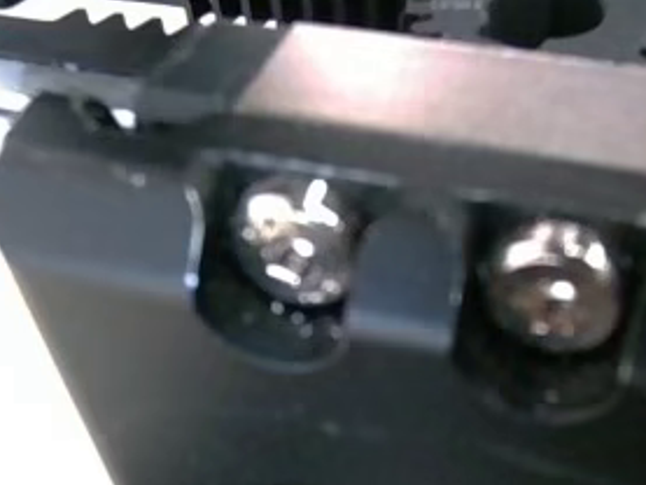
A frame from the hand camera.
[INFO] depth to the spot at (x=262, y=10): 7.8 centimeters
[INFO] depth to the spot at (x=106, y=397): 5.1 centimeters
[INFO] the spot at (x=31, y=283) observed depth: 4.9 centimeters
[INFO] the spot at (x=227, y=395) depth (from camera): 4.9 centimeters
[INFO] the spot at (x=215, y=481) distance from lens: 5.2 centimeters
